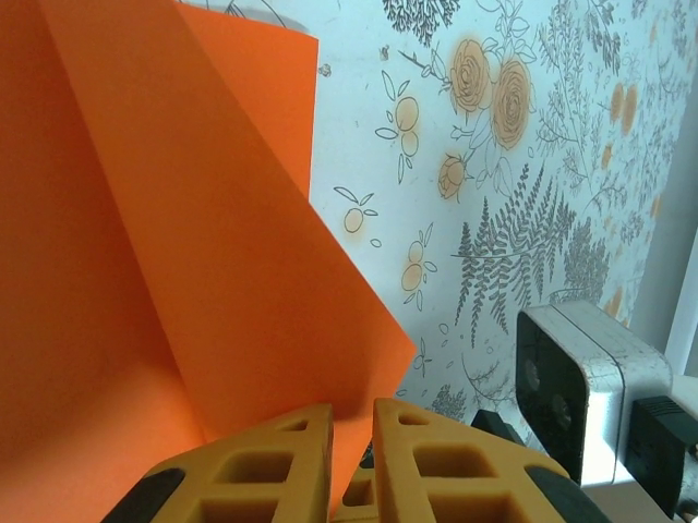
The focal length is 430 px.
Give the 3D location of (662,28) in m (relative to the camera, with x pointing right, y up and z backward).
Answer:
(0.272, 0.199, -0.364)

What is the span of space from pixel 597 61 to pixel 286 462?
1.006 ft

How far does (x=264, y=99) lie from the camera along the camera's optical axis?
0.334ft

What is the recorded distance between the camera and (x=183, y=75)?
7.0 centimetres

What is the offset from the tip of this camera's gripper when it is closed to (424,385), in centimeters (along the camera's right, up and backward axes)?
(3.5, -2.1, -10.2)

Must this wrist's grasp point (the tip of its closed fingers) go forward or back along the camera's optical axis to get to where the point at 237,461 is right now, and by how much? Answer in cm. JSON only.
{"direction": "back", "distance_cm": 2.2}

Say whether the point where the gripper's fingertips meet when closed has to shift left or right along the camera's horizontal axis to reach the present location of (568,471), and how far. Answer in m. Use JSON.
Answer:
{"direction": "right", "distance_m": 0.063}

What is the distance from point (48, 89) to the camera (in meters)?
0.072

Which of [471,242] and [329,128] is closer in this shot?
[329,128]

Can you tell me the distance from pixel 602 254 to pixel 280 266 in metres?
0.379

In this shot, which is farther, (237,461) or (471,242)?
(471,242)

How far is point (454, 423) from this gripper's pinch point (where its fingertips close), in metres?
0.024

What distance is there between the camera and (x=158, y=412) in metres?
0.096

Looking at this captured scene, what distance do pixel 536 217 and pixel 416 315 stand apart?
0.118 meters

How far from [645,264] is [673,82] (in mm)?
222

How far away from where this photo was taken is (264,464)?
72 millimetres

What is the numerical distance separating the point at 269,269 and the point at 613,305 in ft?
1.576

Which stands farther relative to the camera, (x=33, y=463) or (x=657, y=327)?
(x=657, y=327)

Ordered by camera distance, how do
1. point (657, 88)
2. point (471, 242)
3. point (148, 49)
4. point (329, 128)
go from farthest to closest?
1. point (657, 88)
2. point (471, 242)
3. point (329, 128)
4. point (148, 49)

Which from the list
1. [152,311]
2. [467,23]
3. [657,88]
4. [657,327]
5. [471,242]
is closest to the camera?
[152,311]

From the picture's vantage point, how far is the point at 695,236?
1.858 ft

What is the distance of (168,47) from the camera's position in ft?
0.222

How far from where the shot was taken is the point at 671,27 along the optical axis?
0.383m

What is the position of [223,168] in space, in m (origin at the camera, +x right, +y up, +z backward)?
(-0.021, 0.016, -0.075)

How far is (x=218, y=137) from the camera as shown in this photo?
0.074m

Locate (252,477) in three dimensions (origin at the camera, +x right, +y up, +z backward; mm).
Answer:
(-16, -37, -73)

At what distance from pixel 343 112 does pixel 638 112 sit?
0.358 meters
